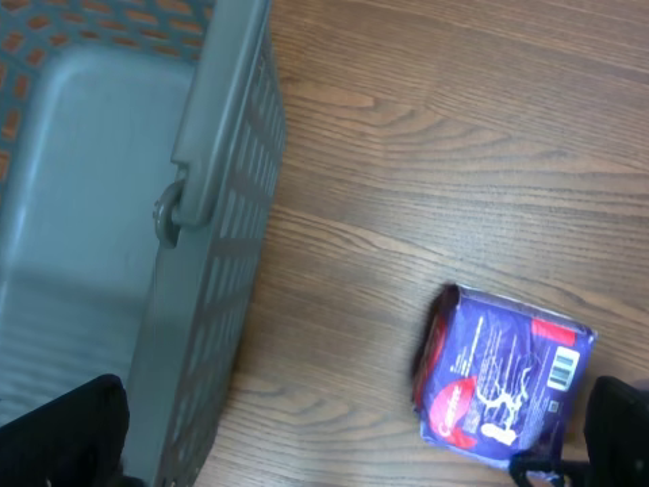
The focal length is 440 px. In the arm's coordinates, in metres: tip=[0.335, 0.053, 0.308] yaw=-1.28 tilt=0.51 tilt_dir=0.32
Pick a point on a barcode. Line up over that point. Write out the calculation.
Barcode: pixel (565, 363)
Spot straight below the gripper: (352, 298)
Error right in the image ≈ 0.170 m
Error up in the image ≈ -0.045 m
Image right, in the arm's axes = (cos(yaw), sin(yaw)) = (cos(-1.28), sin(-1.28)) = (0.287, -0.958)
Image up, in the arm's axes = (-sin(yaw), cos(yaw)) = (0.958, 0.287)
Move = error right × image right + error up × image up = 0.170 × (0.287, -0.958) + (-0.045) × (0.958, 0.287) = (0.006, -0.176) m
Target = tip + move = (0.335, 0.053) + (0.006, -0.176) = (0.341, -0.123) m
Length of the move = √(0.006² + (-0.176)²) = 0.176 m
Lined up before moving (within 0.02 m)? 0.176 ≥ 0.02, so no
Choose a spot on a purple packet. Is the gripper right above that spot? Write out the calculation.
Purple packet: pixel (507, 351)
Spot straight below the gripper: (352, 298)
Error right in the image ≈ 0.124 m
Error up in the image ≈ -0.036 m
Image right, in the arm's axes = (cos(yaw), sin(yaw)) = (cos(-1.28), sin(-1.28)) = (0.287, -0.958)
Image up, in the arm's axes = (-sin(yaw), cos(yaw)) = (0.958, 0.287)
Move = error right × image right + error up × image up = 0.124 × (0.287, -0.958) + (-0.036) × (0.958, 0.287) = (0.001, -0.129) m
Target = tip + move = (0.335, 0.053) + (0.001, -0.129) = (0.336, -0.076) m
Length of the move = √(0.001² + (-0.129)²) = 0.129 m
Lined up (within 0.02 m)? 0.129 ≥ 0.02, so no
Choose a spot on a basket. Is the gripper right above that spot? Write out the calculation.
Basket: pixel (81, 92)
Spot straight below the gripper: (352, 298)
Error right in the image ≈ -0.262 m
Error up in the image ≈ 0.193 m
Image right, in the arm's axes = (cos(yaw), sin(yaw)) = (cos(-1.28), sin(-1.28)) = (0.287, -0.958)
Image up, in the arm's axes = (-sin(yaw), cos(yaw)) = (0.958, 0.287)
Move = error right × image right + error up × image up = -0.262 × (0.287, -0.958) + 0.193 × (0.958, 0.287) = (0.110, 0.306) m
Target = tip + move = (0.335, 0.053) + (0.110, 0.306) = (0.445, 0.359) m
Length of the move = √(0.110² + 0.306²) = 0.325 m
Lined up (within 0.02 m)? 0.325 ≥ 0.02, so no
